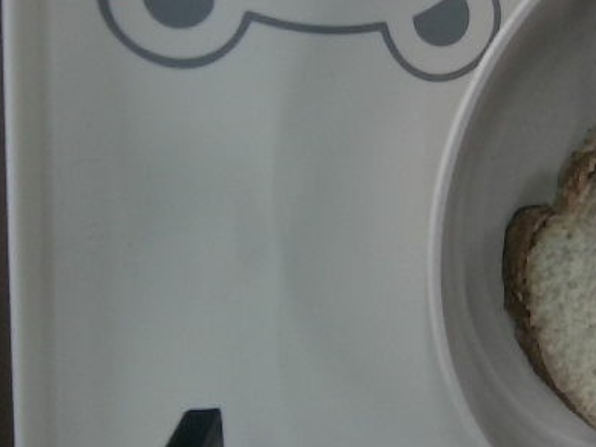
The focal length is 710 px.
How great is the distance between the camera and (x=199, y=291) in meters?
0.192

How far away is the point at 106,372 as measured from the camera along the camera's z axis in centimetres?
19.1

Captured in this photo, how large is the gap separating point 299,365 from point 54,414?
6.3 centimetres

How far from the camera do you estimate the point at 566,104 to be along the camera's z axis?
20.3 centimetres

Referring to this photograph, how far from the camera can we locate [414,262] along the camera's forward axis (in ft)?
0.670

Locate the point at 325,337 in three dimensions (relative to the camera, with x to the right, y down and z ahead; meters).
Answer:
(0.008, 0.032, 0.202)

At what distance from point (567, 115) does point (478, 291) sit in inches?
2.33

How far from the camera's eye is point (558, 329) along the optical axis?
0.202 meters

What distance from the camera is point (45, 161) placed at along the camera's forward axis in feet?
0.576

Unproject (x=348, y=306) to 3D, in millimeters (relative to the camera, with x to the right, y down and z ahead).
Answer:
(14, 23, 202)

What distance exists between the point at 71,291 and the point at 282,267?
5.3 centimetres

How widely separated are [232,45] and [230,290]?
0.210 feet

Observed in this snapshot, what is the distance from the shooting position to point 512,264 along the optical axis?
7.91 inches

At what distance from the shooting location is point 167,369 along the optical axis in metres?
0.194

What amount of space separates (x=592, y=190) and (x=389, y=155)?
0.192 ft

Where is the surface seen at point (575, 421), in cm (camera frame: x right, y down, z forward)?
(9.1, 6.5, 23.0)

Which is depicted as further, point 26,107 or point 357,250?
point 357,250

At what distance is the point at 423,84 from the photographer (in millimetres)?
192

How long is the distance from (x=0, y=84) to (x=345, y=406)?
0.406ft

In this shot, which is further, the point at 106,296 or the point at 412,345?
the point at 412,345

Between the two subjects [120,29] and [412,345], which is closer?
[120,29]
